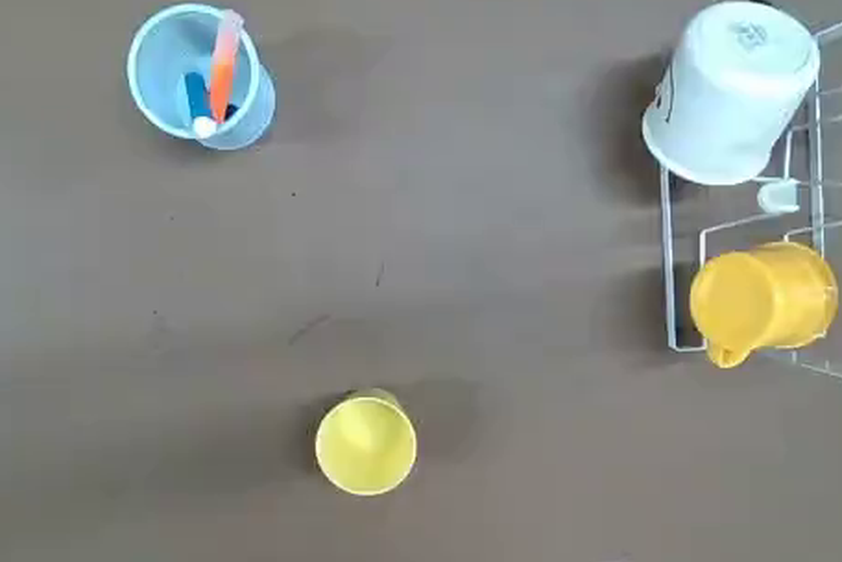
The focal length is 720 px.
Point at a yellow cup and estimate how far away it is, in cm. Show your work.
Location: (366, 442)
Endpoints: (325, 474), (408, 415)
Apparent span = sqrt((408 - 325)**2 + (474 - 415)**2) = 102 px
Actual span ~ 7.9 cm
Distance from the camera = focal length * actual span / apparent span = 720 * 7.9 / 102 = 55.8 cm
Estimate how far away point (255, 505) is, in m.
0.631
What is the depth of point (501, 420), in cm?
62.6
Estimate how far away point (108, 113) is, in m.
0.587
